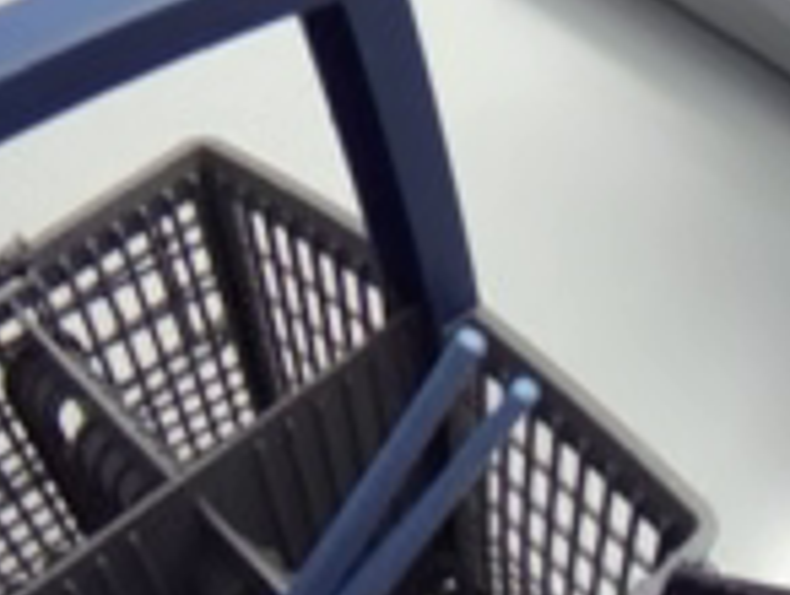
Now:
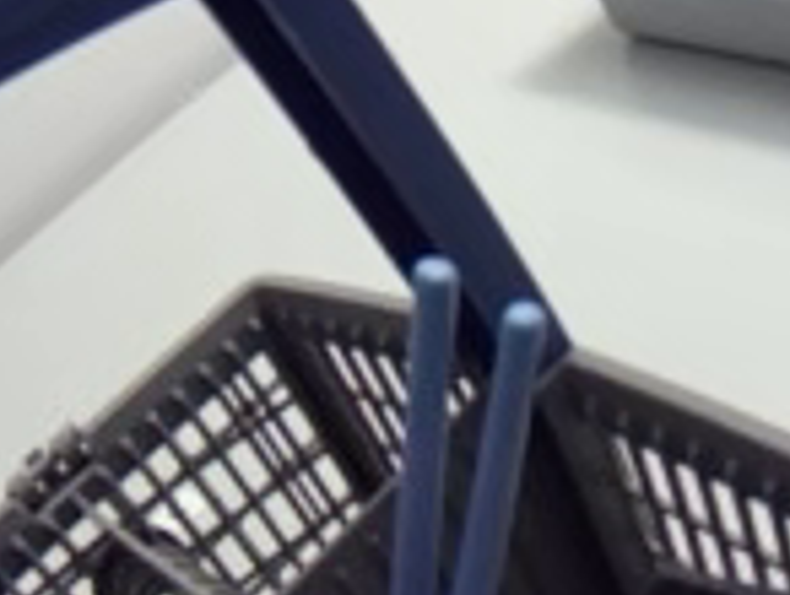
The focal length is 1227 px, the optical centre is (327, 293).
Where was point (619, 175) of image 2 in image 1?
[487, 44]
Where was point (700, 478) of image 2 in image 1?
[555, 440]
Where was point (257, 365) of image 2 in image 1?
[183, 210]
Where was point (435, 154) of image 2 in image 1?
[434, 151]
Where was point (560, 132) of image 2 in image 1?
out of view
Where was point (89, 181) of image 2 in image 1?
out of view
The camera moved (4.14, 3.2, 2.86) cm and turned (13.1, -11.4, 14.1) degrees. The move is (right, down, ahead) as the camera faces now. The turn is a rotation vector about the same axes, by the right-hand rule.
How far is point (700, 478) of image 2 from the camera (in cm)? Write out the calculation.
Match in image 1: (555, 440)
Lens distortion: too large to triangulate
Estimated depth ≈ 17.0 cm
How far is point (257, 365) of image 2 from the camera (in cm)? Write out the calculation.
Match in image 1: (183, 210)
Lens distortion: small
With the camera's turn undone = (183, 210) rotated by (-13.1, 11.4, -14.1) degrees = (445, 498)
Disparity in x = 445 − 257 = 188 px
Pixels from centre = 445 − 327 = 118 px
Depth = (focal length × move right − pixels from centre × move ahead) ÷ disparity = (1227 × 4.14 − 118 × 2.86) ÷ 188 = (5079.78 − 337.48) ÷ 188 = 4742.3 ÷ 188 = 25.2 cm
